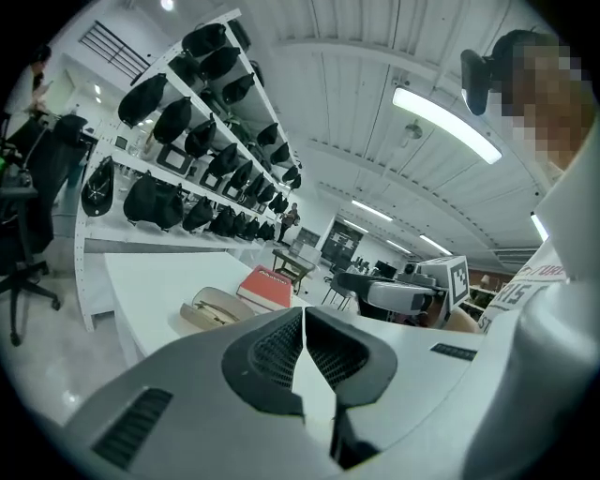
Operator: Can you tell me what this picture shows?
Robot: A fisheye view past a gripper shows a white table with a red box-like item and a tan object on it, in a large bright room with shelves of black bags and a few people.
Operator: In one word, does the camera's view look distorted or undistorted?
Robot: Distorted
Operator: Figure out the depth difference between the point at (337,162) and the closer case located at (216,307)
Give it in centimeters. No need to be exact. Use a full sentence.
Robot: Depth-wise, the point at (337,162) exceeds the case located at (216,307) by 260 cm.
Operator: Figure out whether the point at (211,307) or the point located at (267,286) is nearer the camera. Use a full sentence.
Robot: Looking at the point located at (267,286) and the point at (211,307), the camera sits closer to the point at (211,307).
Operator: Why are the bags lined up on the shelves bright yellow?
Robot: They're black, not yellow.
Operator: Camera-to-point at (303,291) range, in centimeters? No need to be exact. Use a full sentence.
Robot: The range from the camera to the point at (303,291) is 273 cm.
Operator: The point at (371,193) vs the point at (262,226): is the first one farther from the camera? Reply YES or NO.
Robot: YES
